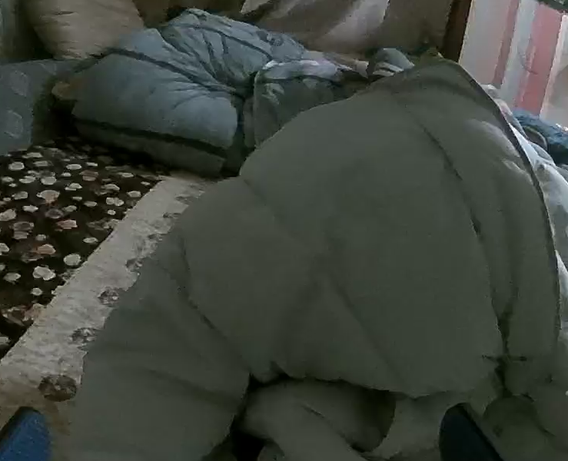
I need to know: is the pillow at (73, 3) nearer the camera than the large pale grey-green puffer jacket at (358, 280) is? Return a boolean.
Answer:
False
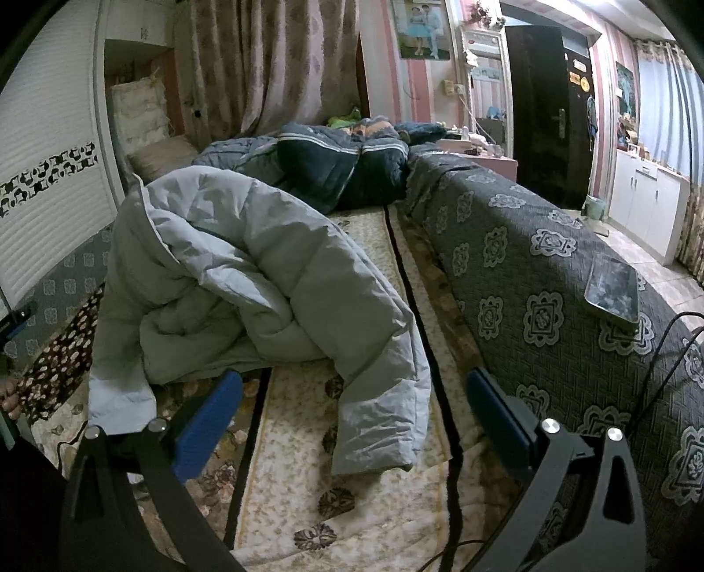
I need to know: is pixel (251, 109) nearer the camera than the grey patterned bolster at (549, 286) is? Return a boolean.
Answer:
False
